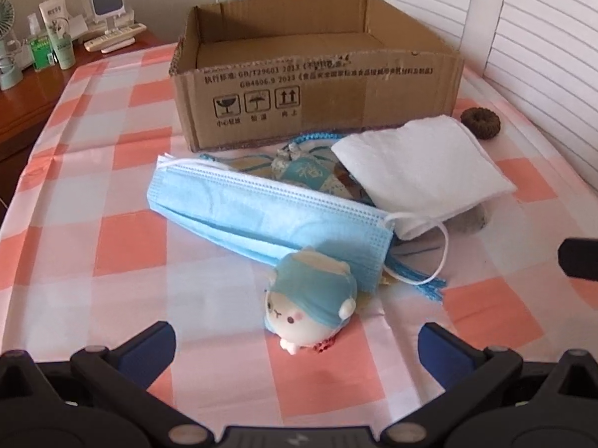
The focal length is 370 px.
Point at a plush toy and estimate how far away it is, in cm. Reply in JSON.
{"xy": [309, 295], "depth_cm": 17.4}
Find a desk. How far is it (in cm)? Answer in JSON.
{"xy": [101, 221], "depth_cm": 26.0}
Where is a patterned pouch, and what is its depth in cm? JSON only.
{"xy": [301, 174], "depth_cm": 25.0}
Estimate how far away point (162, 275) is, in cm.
23.2
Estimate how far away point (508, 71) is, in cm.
43.9
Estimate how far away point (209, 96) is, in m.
0.268
